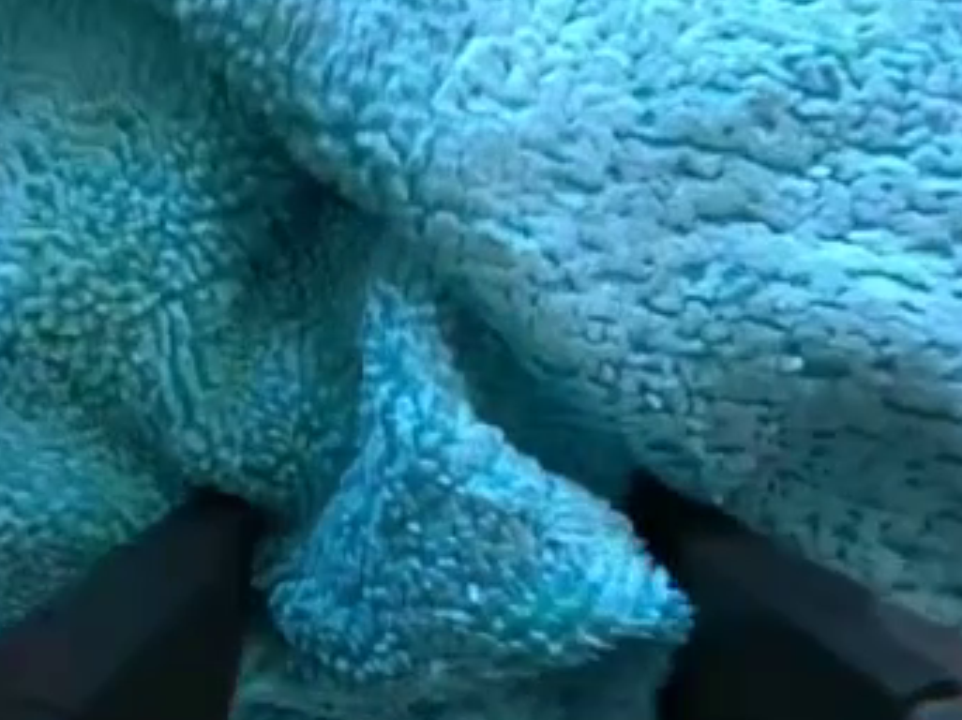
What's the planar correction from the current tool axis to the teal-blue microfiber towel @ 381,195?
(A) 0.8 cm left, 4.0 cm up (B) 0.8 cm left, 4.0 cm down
(A)
